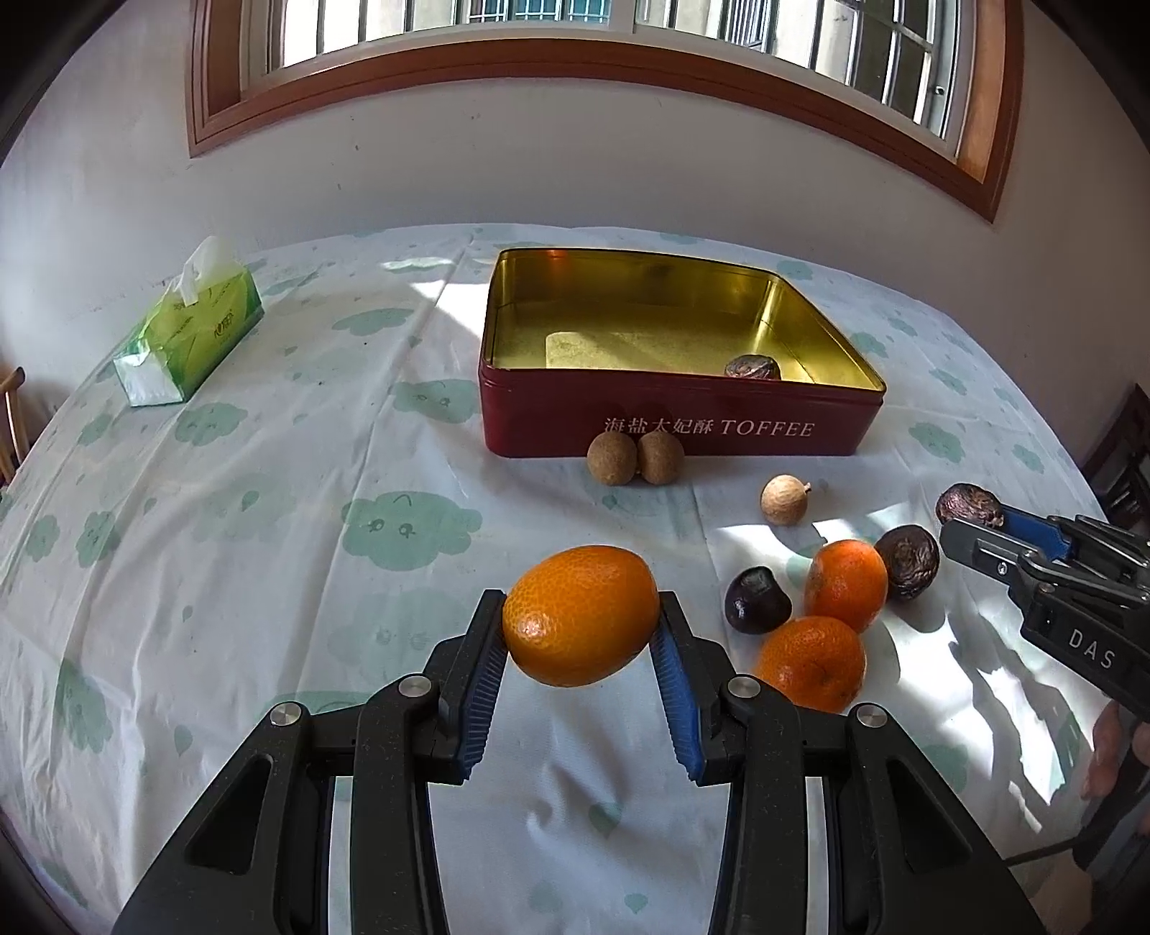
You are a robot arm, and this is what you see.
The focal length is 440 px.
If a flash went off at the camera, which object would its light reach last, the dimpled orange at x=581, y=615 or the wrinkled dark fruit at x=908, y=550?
the wrinkled dark fruit
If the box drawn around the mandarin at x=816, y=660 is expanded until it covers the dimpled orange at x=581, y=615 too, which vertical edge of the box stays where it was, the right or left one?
right
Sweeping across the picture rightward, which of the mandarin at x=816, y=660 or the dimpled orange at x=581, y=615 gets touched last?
the mandarin
